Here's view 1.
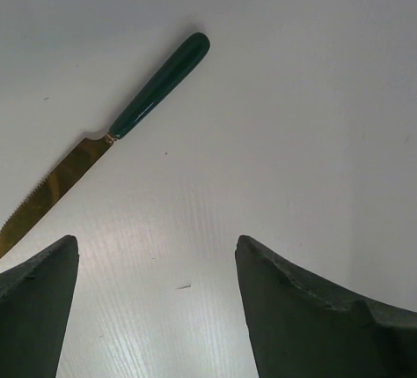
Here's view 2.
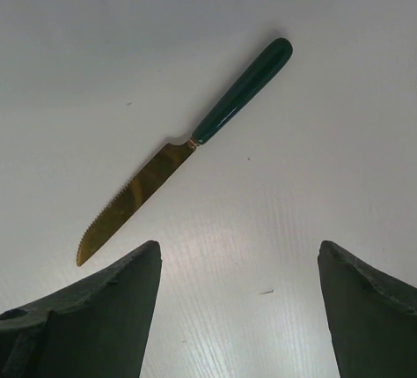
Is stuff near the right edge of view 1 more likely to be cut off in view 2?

yes

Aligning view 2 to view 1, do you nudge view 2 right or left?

left

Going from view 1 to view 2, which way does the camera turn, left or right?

left

